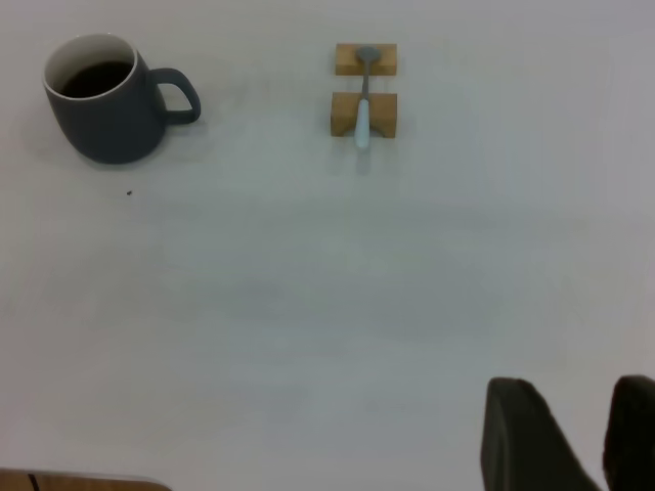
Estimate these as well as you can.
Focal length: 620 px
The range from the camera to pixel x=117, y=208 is 55.3 centimeters.
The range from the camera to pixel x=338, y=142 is 58.0 centimeters.
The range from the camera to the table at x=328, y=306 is 50.2 centimeters.
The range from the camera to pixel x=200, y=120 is 59.7 centimeters.
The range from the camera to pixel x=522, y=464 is 9.0 centimeters.
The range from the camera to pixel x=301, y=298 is 50.6 centimeters.
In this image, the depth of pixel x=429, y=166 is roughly 56.5 centimeters.
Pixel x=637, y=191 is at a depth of 54.6 centimeters.
